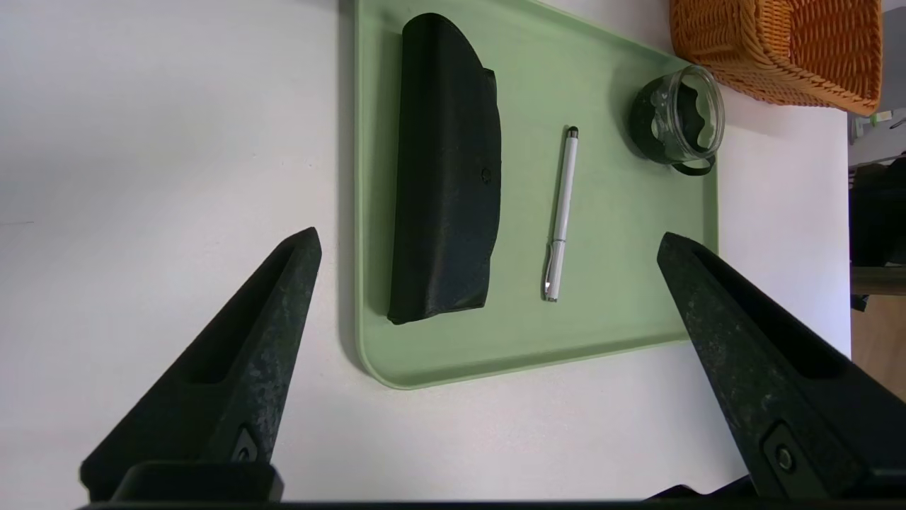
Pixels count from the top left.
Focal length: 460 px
What's the depth to the tray at (531, 341)? Answer in cm.
=> 33.8 centimetres
Any idea how wide the cup at (679, 117) is? Answer in cm.
=> 8.5 centimetres
The pouch at (446, 176), length end to end? Answer in cm.
=> 16.6 centimetres
Where along the depth axis is the pouch at (446, 176), counting from the camera? Answer in cm.
=> 25.5 centimetres
